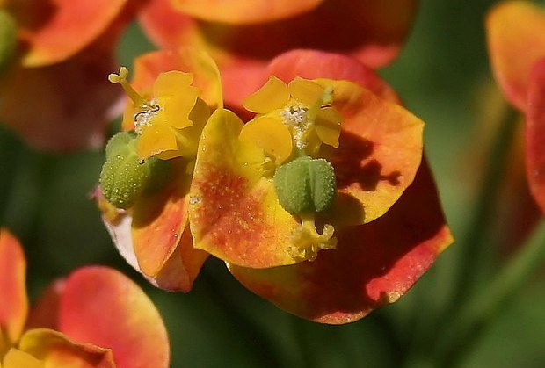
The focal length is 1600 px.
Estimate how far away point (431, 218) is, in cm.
7.6
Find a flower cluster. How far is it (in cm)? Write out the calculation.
Location: (276, 183)
Edges: (107, 146), (447, 227)
Size in the image = √((447 - 107)² + (227 - 146)²) = 350 px
Actual size ≈ 1.6 cm
Depth = focal length · actual size / size in the image = 1600 · 1.6 / 350 = 7.3 cm
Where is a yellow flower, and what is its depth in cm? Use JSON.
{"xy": [292, 119], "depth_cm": 7.4}
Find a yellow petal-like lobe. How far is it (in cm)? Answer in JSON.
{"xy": [236, 199], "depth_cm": 7.3}
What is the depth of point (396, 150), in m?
0.075
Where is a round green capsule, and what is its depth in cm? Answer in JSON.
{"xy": [129, 172], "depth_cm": 7.4}
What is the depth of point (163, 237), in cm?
7.4
